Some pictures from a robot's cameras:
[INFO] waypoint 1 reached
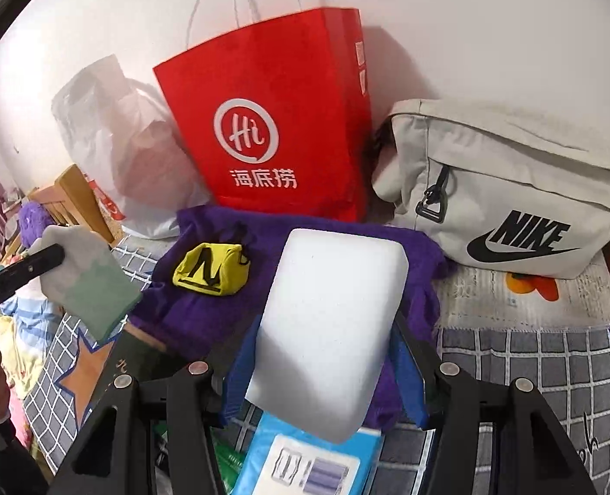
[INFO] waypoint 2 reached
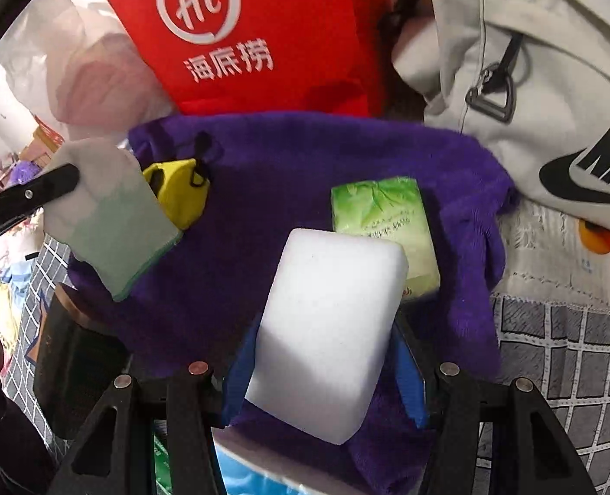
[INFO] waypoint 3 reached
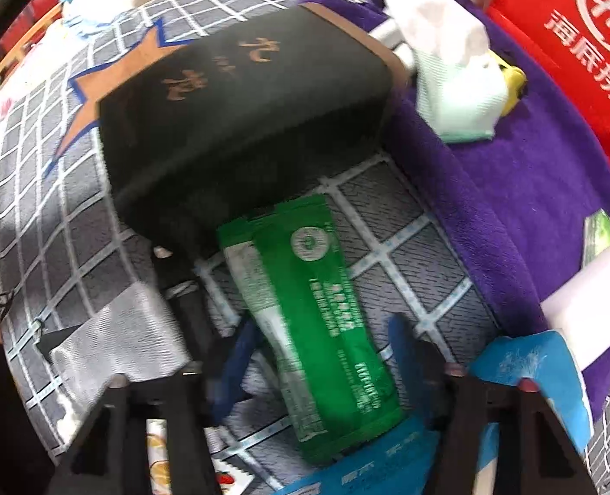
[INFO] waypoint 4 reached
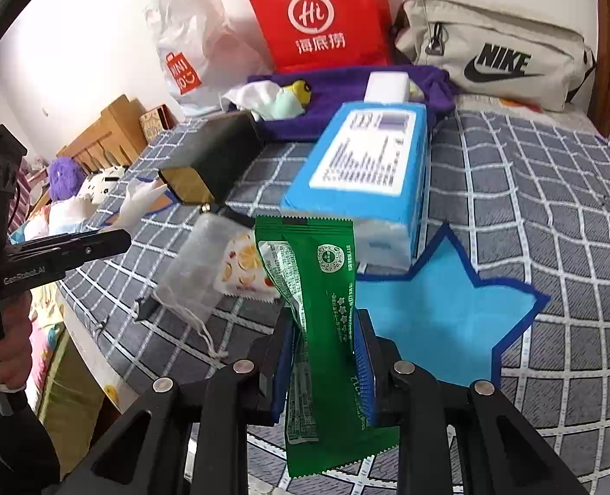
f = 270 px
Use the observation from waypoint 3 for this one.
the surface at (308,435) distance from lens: 10.4 cm
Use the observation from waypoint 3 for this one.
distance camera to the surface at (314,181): 12.9 cm
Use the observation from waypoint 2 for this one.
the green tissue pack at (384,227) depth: 13.9 cm
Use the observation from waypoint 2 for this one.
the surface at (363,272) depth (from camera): 9.2 cm
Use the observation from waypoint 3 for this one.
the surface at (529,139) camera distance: 14.4 cm
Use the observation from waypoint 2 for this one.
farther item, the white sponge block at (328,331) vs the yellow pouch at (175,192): the yellow pouch
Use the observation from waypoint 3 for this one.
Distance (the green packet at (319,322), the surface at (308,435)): 5.8 cm
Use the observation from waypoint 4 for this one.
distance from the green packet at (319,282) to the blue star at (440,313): 9.4 cm
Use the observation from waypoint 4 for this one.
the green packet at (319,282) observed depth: 11.7 cm
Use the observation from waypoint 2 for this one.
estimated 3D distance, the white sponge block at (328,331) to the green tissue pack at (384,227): 7.2 cm
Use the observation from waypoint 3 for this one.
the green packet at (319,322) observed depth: 11.5 cm
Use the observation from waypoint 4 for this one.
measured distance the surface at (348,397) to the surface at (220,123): 32.6 cm
